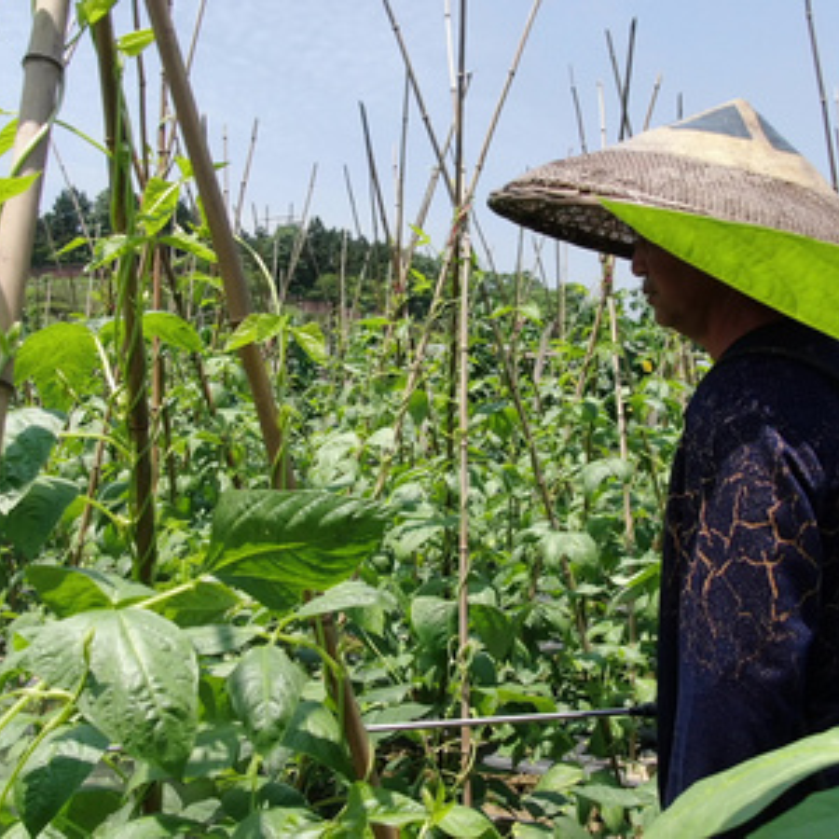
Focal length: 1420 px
width of the bamboo pole at (130, 306), in m?
Answer: 0.02m
I need to know which is nearer the camera, the bamboo pole at (130, 306) or the person wearing straw hat at (742, 448).
Answer: the bamboo pole
what is distance of the straw hat at (686, 183) to the camera
(Unit: m)
Answer: 1.71m
